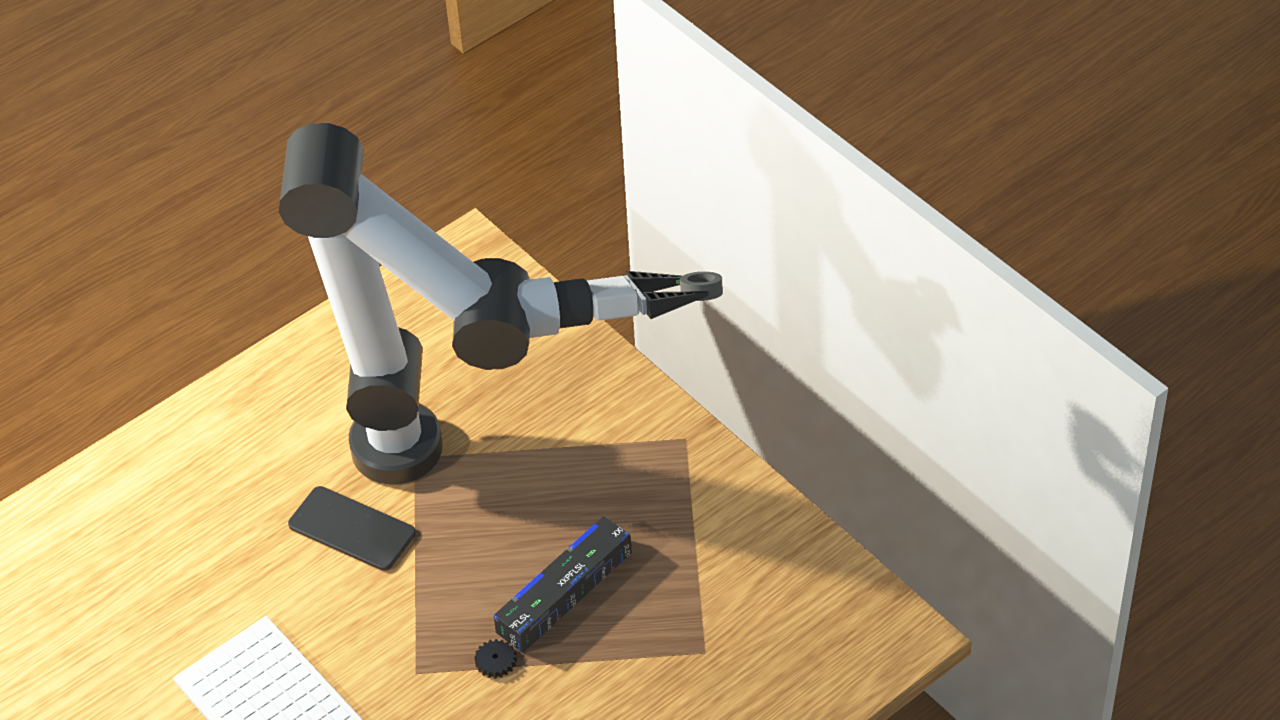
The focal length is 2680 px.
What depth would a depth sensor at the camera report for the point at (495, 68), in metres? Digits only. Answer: 4.74
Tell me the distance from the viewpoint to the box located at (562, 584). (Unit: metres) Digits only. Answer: 3.10
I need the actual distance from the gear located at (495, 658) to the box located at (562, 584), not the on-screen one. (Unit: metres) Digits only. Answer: 0.11
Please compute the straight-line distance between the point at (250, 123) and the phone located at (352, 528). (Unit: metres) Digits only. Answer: 1.64
